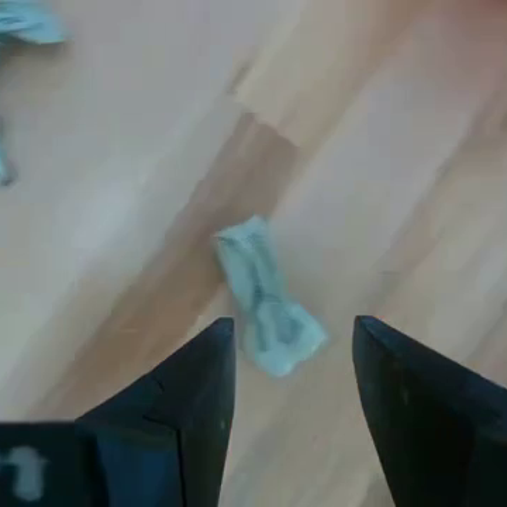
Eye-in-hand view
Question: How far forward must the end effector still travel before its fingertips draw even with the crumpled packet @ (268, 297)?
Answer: 54 millimetres

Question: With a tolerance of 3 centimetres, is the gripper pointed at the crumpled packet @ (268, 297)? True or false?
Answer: true

